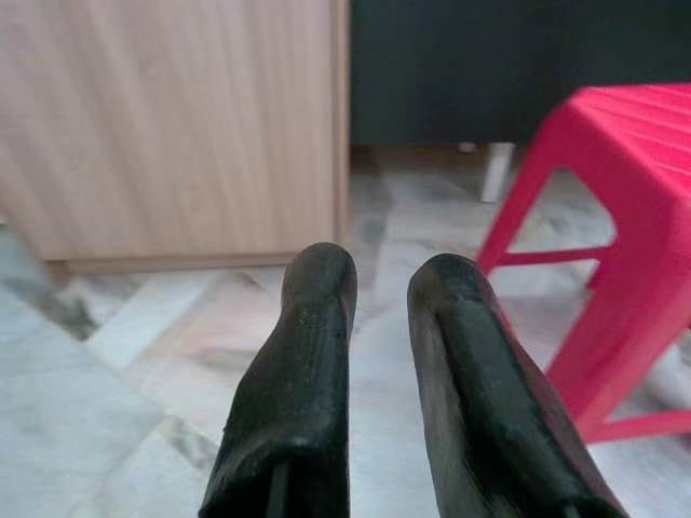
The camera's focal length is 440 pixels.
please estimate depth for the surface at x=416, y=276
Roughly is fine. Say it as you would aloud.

Ninety-eight millimetres.

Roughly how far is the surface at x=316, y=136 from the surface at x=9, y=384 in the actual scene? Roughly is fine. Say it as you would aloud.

Six hundred sixty-eight millimetres.

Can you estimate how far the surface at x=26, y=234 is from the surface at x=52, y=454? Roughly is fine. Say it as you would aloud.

Three hundred seventy-nine millimetres.

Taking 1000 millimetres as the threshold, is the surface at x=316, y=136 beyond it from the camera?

Nope.

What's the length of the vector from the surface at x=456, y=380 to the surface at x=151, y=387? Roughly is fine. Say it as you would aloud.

Seven hundred eighty-two millimetres.

